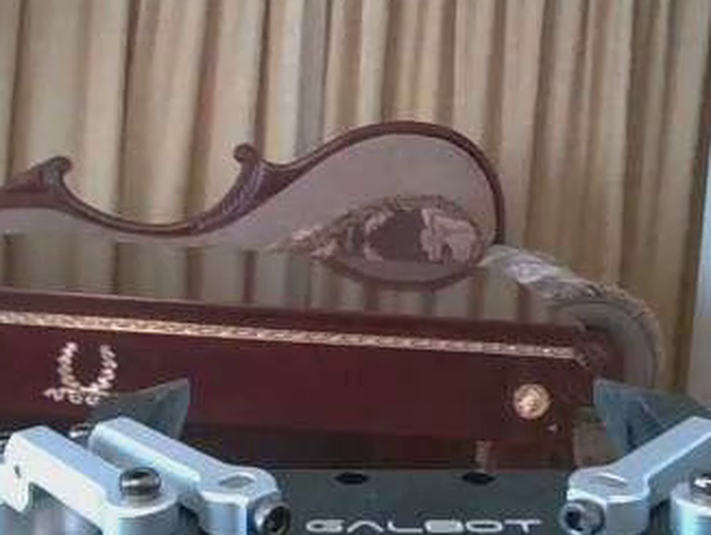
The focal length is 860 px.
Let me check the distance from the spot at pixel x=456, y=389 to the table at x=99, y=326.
0.44 metres

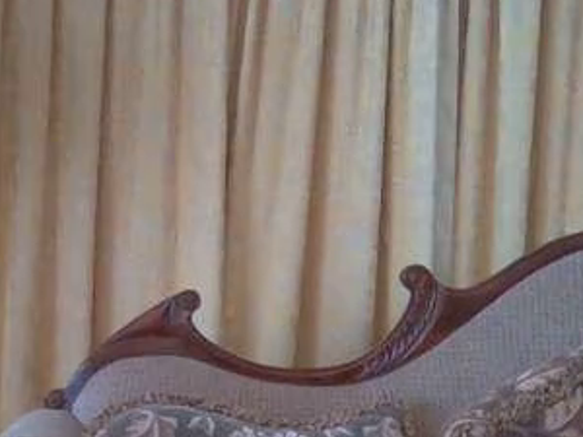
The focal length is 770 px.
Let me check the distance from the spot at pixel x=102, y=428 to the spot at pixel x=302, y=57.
1.34 metres

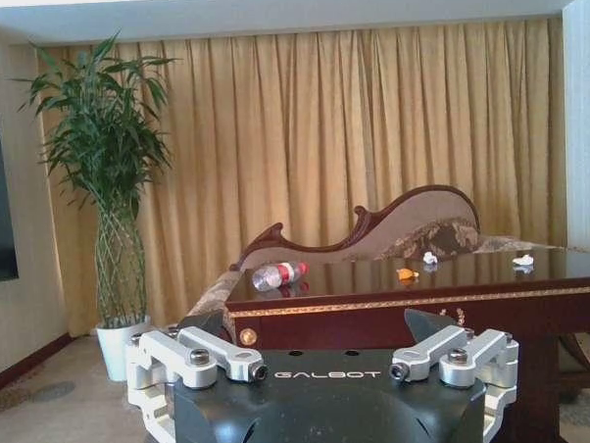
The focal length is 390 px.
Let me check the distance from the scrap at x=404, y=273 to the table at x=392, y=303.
0.15 metres

